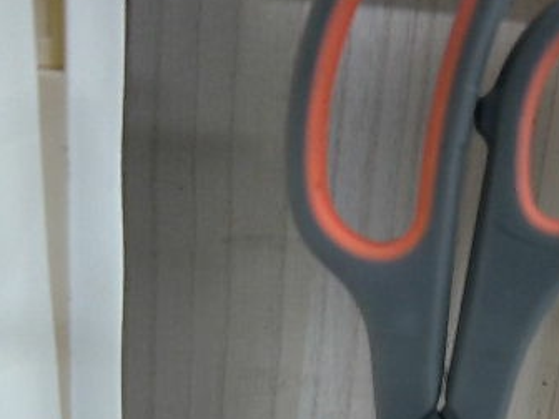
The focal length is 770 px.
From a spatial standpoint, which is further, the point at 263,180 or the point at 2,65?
the point at 263,180

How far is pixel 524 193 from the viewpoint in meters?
0.14

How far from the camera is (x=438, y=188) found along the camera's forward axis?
0.14 metres

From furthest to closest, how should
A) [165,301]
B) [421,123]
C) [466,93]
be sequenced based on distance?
[165,301] → [421,123] → [466,93]

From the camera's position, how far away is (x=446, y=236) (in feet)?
0.45

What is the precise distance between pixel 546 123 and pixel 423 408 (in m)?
0.13

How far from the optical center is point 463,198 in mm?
149

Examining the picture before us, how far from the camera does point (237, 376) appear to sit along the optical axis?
11.55 inches

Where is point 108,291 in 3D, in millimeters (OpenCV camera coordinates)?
(-40, 20, 187)

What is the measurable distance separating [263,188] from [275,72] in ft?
0.13

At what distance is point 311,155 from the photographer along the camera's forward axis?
0.14 m

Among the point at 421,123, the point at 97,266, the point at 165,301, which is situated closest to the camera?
the point at 97,266

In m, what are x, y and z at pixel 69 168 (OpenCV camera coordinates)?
(-0.042, -0.008, 0.164)

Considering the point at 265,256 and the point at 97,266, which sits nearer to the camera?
the point at 97,266

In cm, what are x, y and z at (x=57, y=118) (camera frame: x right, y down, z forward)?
(-4.4, -1.8, 16.1)

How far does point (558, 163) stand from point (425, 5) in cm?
6.8

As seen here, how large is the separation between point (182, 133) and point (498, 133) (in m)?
0.16

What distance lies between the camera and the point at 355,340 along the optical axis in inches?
11.12

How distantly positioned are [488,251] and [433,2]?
0.460 feet

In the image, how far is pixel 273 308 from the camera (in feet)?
0.94

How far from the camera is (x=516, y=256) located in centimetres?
13.6
